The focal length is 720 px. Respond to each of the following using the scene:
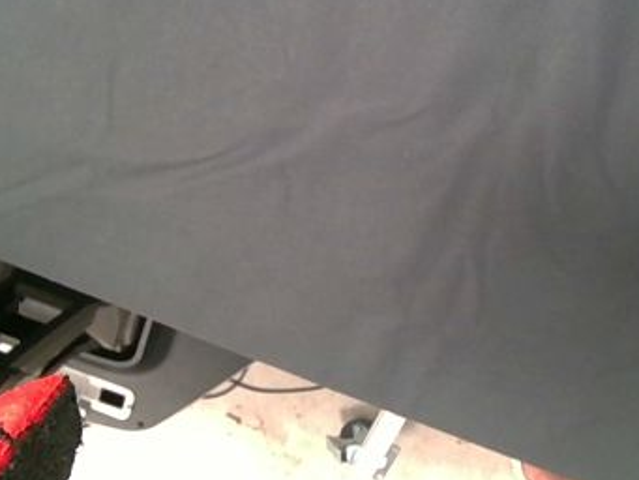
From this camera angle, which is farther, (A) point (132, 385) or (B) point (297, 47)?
(A) point (132, 385)

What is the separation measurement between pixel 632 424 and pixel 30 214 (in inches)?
11.17

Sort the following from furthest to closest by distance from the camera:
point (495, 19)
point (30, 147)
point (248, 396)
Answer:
point (248, 396), point (30, 147), point (495, 19)

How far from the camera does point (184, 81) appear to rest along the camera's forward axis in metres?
0.287

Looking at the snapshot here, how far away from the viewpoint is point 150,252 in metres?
0.322

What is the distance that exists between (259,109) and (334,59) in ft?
0.121

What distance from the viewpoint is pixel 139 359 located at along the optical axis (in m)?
1.011

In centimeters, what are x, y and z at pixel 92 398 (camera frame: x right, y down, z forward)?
(-32.5, 22.7, 106.9)

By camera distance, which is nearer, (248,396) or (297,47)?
(297,47)

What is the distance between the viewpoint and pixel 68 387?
0.095 meters

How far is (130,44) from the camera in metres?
0.284

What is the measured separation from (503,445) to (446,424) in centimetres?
2.9

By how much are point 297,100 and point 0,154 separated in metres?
0.131

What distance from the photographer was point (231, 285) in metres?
0.323

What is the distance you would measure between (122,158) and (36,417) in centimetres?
22.9

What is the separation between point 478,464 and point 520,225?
1.192 meters

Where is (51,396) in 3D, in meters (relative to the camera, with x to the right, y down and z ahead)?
(-0.033, 0.019, 0.091)

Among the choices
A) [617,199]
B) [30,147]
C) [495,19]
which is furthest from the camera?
[30,147]

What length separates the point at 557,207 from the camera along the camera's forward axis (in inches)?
11.19

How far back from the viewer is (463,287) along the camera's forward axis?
0.306 m

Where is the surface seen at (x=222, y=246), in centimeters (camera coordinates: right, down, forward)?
(-4.2, 0.3, 31.6)

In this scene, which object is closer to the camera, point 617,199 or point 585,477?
point 617,199

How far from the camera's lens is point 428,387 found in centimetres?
33.1
